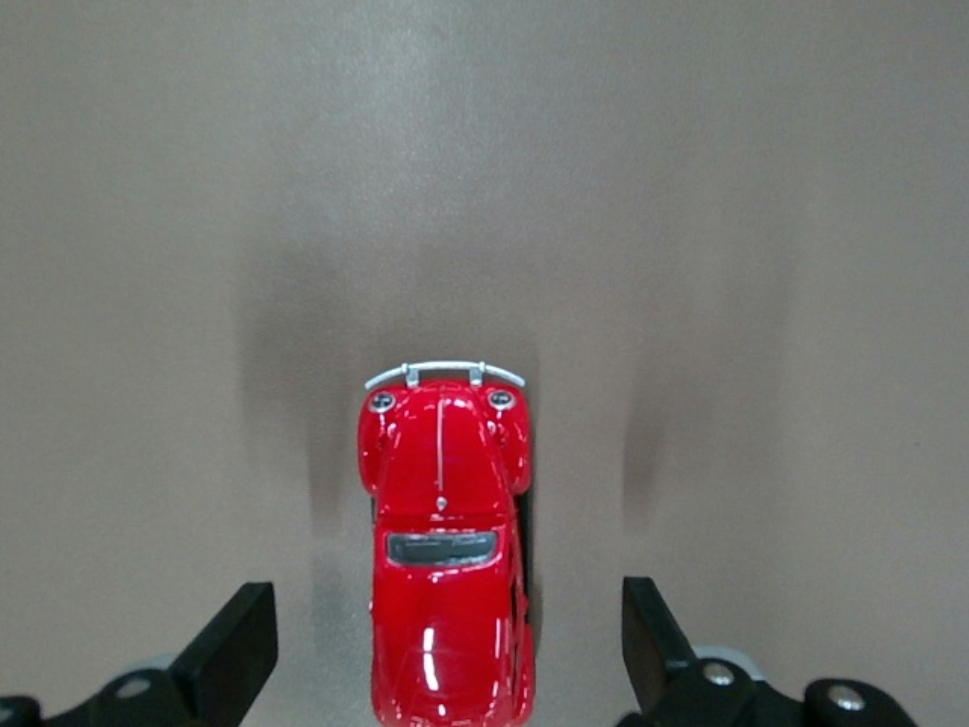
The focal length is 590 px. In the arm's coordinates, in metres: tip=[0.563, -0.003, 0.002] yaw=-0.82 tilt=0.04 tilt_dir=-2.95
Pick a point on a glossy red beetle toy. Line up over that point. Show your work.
Glossy red beetle toy: at (442, 443)
Going straight down, the gripper lands at: (452, 592)
Gap right in the image ≈ 0.000 m
Gap up in the image ≈ 0.045 m
Image right, in the arm's axes = (cos(yaw), sin(yaw)) = (cos(-0.82), sin(-0.82)) = (0.682, -0.731)
Image up, in the arm's axes = (-sin(yaw), cos(yaw)) = (0.731, 0.682)
Move = gap right × image right + gap up × image up = 0.000 × (0.682, -0.731) + 0.045 × (0.731, 0.682) = (0.033, 0.031) m
Goal = tip + move = (0.563, -0.003) + (0.033, 0.031) = (0.596, 0.028) m
Distance to move = √(0.033² + 0.031²) = 0.045 m
Lined up already (within 0.02 m)? 0.045 ≥ 0.02, so no
